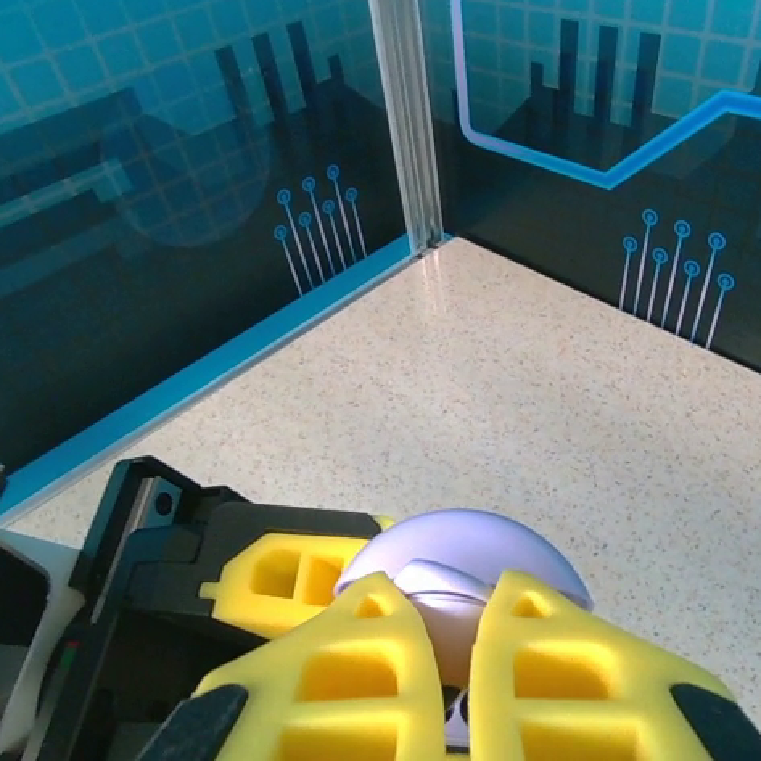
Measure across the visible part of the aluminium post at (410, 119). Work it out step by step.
Physical span ≈ 5.5 cm
Endpoints: (389, 123), (432, 116)
Apparent span = √((432 − 389)² + (123 − 116)²) = 44 px
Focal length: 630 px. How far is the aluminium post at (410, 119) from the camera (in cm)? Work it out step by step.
Depth = focal length × physical span ÷ apparent span = 630 × 5.5 ÷ 44 = 78.8 cm
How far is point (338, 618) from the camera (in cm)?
7.8
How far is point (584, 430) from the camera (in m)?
0.615
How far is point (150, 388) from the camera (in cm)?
73.4
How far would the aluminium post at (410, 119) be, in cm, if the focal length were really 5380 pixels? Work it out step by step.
Depth = focal length × physical span ÷ apparent span = 5380 × 5.5 ÷ 44 = 672.5 cm
